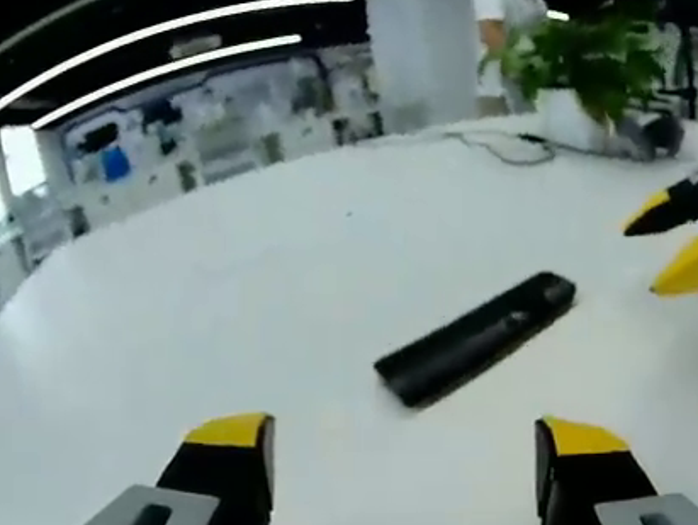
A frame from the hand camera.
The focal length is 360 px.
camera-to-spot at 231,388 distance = 22.5 centimeters
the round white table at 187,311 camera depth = 33.1 centimeters
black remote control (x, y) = 476,338
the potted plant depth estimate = 46.7 centimeters
